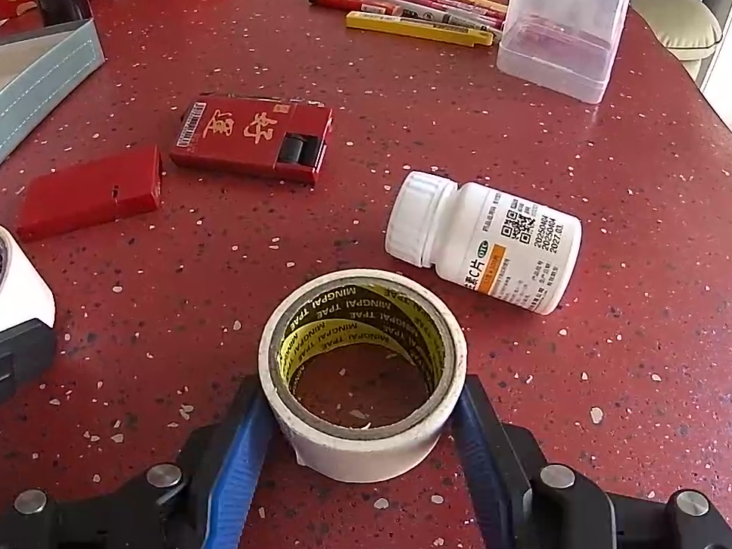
in this photo, which way does the red box located at 253,136 have to slide to end up at the yellow-printed tape roll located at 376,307: right or left? -> right
left or right: which way must the white bottle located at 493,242 shift to be centred horizontally in the frame? -> left
Would getting the yellow-printed tape roll to the red box located at 253,136 involve moving it closer to the camera or farther from the camera? -> farther
The yellow-printed tape roll stays where it is. Does the red box located at 253,136 need to move up or down in the image to get there? -> down
Check this for me: is the white bottle wider than 6 cm? -> no
